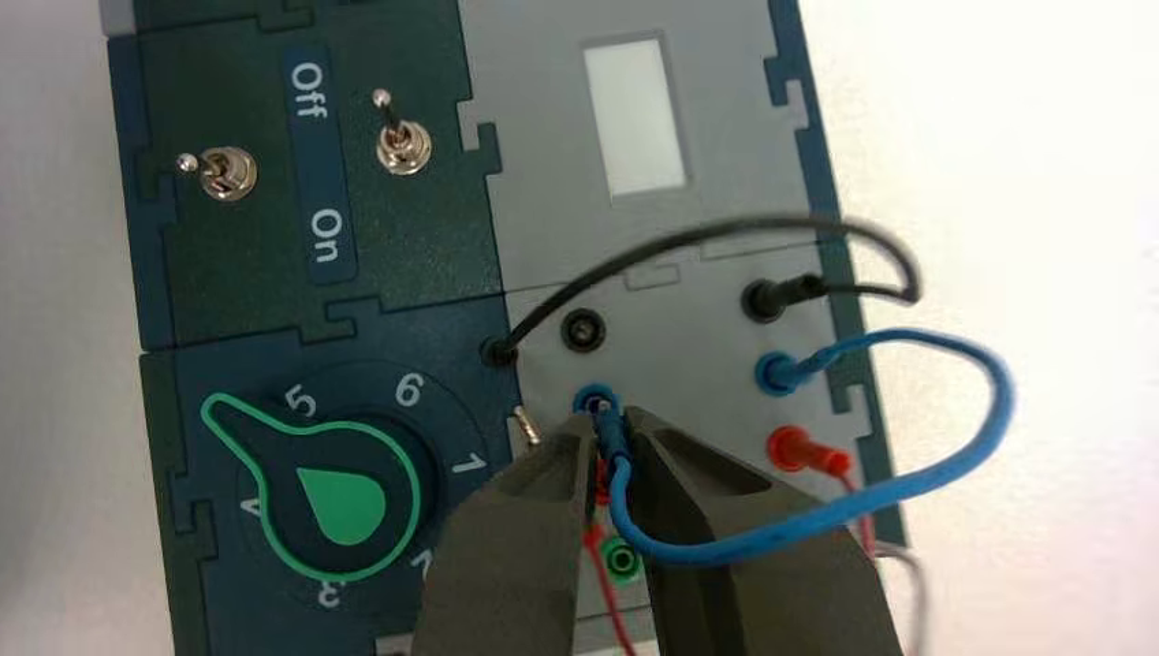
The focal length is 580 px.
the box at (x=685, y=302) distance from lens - 17.8cm.
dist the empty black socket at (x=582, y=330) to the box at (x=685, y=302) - 3.3cm.
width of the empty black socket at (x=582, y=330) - 1.4cm.
